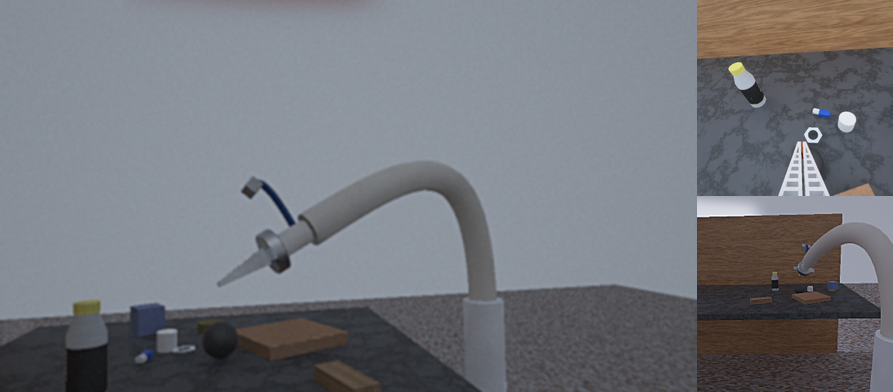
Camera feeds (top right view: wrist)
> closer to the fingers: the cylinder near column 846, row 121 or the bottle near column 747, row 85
cylinder
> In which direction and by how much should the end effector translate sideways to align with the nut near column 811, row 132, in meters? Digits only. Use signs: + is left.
-0.024
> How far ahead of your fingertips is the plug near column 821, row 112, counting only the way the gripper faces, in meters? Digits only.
0.138
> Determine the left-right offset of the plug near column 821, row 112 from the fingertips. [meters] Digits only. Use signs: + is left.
-0.050
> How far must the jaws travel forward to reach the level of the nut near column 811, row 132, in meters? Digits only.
0.103
